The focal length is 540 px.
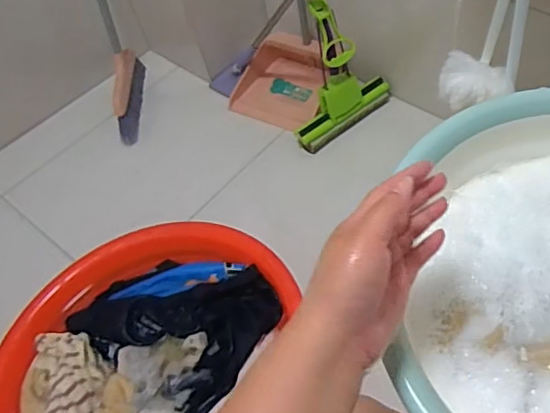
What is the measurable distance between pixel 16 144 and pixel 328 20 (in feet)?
2.913

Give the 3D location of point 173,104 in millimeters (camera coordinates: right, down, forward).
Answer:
(-261, -280, 1488)

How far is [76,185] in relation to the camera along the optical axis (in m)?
1.471

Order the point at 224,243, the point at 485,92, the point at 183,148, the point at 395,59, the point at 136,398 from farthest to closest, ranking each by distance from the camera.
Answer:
1. the point at 183,148
2. the point at 395,59
3. the point at 224,243
4. the point at 136,398
5. the point at 485,92

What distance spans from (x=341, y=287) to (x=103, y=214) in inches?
48.00

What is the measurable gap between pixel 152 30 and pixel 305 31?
436mm

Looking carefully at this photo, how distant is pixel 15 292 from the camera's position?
1.345 metres

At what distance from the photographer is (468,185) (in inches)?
21.59

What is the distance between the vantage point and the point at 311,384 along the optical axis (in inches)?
12.40

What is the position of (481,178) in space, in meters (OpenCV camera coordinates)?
(0.224, -0.030, 0.551)

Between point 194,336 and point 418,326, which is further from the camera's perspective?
point 194,336

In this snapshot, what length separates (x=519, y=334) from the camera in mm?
469

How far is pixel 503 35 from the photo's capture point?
0.655m

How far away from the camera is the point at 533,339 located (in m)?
0.464

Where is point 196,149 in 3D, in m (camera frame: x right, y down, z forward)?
(-0.195, -0.156, 1.455)

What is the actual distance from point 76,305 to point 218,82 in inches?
28.07

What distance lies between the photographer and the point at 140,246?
1.034 meters

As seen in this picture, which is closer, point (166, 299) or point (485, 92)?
point (485, 92)

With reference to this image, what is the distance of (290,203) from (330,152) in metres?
0.158

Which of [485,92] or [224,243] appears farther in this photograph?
[224,243]

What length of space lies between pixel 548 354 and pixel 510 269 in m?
0.080

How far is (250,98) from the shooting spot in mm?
1438

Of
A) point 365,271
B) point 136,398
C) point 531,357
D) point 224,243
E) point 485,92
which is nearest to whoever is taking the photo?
point 365,271
